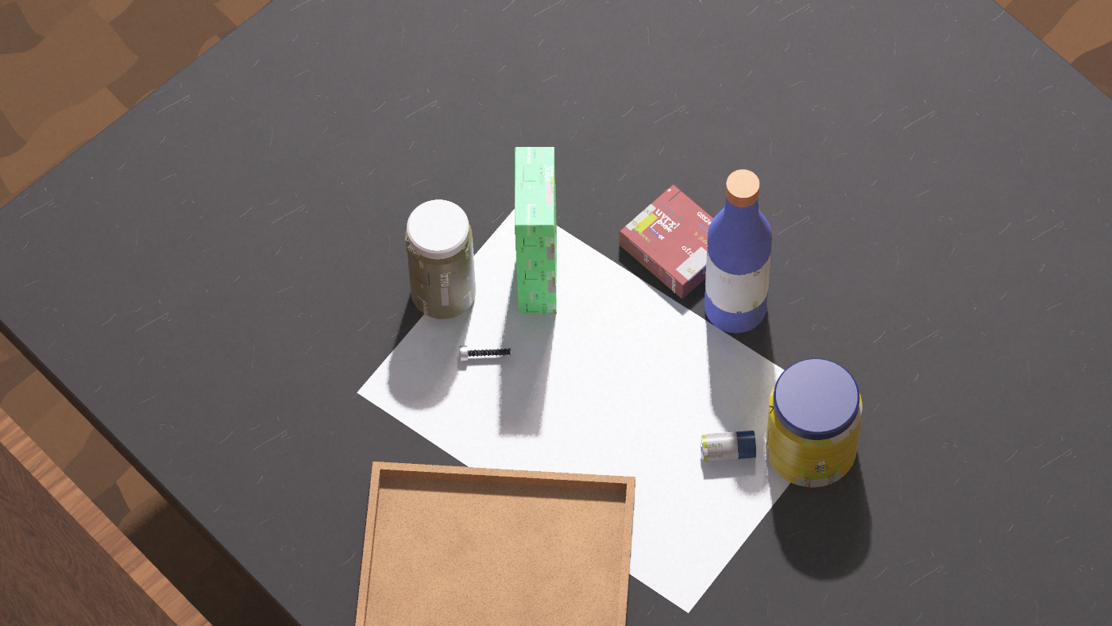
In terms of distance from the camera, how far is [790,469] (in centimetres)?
337.8

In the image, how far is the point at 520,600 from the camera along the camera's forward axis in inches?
131.96

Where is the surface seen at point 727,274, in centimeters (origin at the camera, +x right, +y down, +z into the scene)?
(16.0, -3.6, 338.9)

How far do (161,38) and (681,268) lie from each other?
1.121 metres

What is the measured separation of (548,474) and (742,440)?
184mm

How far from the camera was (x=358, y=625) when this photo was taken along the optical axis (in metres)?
3.325

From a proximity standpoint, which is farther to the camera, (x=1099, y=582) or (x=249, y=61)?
(x=249, y=61)

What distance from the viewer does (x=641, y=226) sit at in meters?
3.512

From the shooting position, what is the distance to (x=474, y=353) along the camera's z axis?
3.468 m

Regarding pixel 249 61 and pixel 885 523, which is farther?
pixel 249 61

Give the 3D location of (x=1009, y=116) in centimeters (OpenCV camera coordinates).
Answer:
(45.0, -19.5, 359.7)

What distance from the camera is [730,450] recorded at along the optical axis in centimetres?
340.1

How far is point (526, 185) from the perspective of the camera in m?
3.369

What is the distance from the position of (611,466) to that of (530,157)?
30.1cm

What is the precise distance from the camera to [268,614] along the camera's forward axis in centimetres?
402.7

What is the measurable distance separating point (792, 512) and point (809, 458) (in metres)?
0.071
